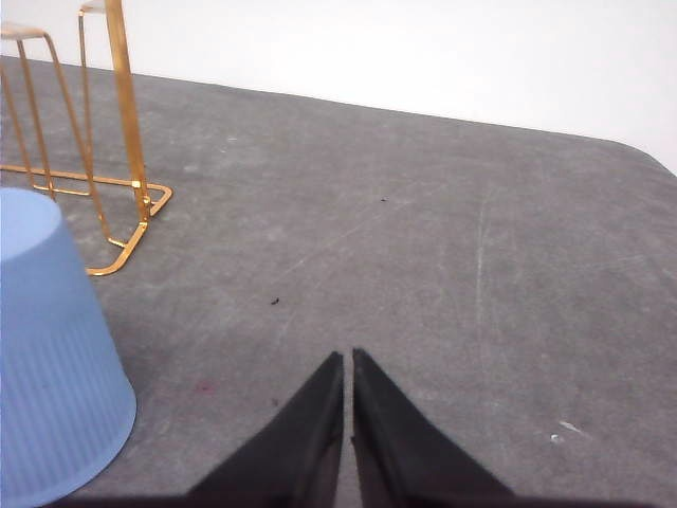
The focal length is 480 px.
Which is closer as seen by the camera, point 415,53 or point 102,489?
point 102,489

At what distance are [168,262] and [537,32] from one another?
0.55m

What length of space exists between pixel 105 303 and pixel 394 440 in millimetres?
265

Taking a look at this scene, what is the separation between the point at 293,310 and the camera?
0.31 metres

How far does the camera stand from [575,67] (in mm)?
638

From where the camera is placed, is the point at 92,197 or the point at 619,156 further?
the point at 619,156

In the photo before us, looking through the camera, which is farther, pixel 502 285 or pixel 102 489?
pixel 502 285

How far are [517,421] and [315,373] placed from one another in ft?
0.62

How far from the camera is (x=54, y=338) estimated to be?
172 mm

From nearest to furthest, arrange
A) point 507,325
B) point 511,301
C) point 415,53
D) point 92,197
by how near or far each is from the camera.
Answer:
point 507,325, point 511,301, point 92,197, point 415,53

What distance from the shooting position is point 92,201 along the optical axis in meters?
0.39

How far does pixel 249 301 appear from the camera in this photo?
1.019 feet

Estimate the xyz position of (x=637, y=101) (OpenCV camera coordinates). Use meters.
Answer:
(0.395, -0.207, 0.655)

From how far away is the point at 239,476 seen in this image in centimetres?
7.0

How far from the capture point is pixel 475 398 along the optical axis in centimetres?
26.7

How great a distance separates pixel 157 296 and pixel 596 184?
1.592ft

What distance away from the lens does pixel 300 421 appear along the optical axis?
0.282ft

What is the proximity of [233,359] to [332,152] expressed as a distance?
319mm

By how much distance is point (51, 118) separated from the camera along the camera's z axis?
516mm

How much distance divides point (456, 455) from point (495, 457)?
18.5 cm

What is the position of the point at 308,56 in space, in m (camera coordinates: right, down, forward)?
(-0.054, -0.269, 0.657)

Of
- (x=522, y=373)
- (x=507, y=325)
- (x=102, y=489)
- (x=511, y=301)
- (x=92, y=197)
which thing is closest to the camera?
(x=102, y=489)

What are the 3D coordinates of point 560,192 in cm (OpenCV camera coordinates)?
(23.0, -6.6, 52.0)
